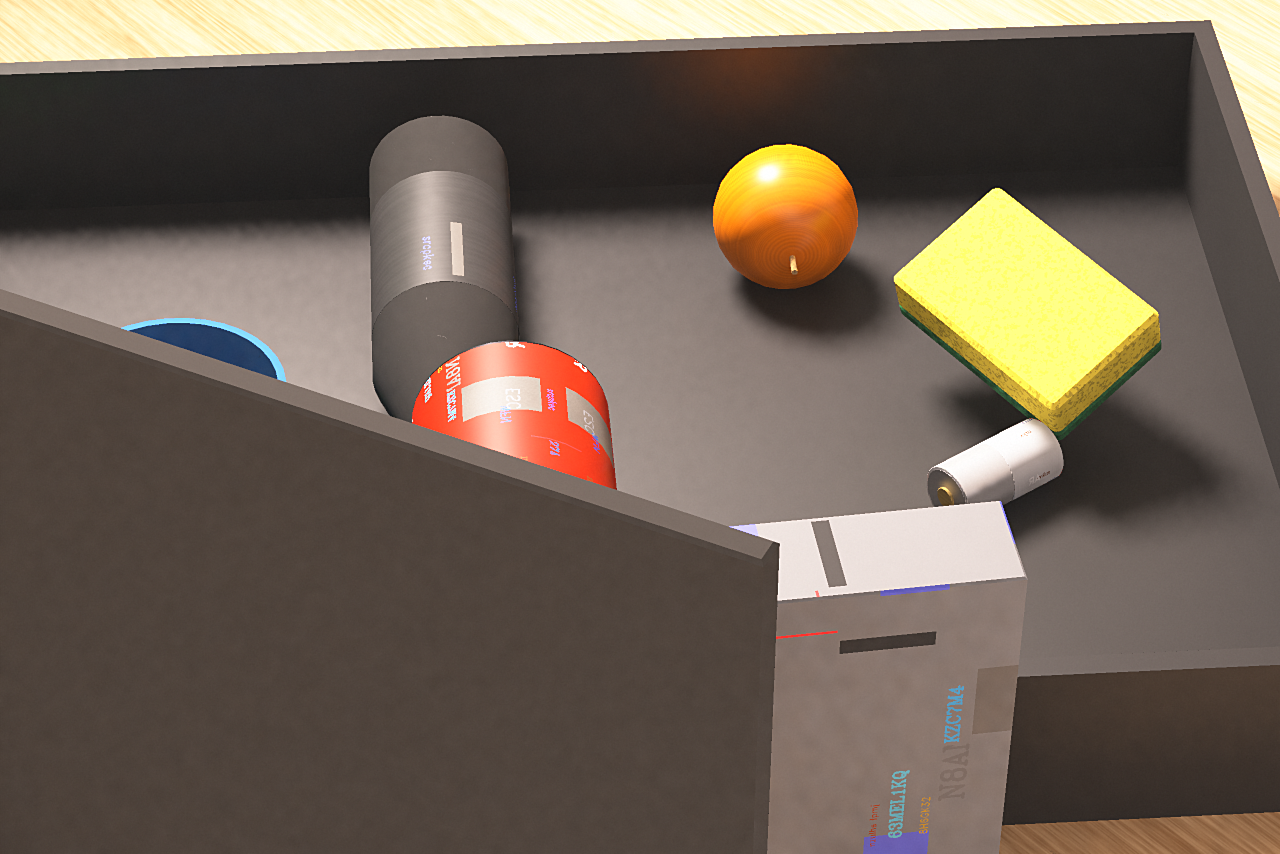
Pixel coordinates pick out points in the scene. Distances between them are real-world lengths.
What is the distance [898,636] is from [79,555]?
381mm

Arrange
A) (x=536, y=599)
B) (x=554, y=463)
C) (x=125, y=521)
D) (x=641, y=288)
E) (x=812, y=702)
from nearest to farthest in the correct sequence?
(x=536, y=599) → (x=125, y=521) → (x=812, y=702) → (x=554, y=463) → (x=641, y=288)

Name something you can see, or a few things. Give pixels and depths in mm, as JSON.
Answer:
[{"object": "sponge", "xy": [1028, 313], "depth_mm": 1372}]

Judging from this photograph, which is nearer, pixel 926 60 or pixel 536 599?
pixel 536 599

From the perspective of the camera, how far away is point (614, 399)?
1.419m

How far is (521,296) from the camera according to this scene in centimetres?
147.1

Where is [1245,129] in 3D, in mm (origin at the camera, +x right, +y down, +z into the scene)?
(254, -125, 1443)

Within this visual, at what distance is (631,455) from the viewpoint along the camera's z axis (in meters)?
1.392

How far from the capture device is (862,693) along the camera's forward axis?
44.24 inches

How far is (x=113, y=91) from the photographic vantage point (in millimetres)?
1479

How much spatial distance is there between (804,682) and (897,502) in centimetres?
26.5

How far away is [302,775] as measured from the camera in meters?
0.808

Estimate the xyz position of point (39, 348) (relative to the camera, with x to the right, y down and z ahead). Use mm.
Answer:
(-132, -17, 758)

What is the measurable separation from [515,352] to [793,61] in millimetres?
289

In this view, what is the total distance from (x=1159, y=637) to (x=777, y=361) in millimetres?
217

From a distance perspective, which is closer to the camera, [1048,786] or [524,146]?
[1048,786]

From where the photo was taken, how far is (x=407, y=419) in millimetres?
1352

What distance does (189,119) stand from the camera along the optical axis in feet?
4.893
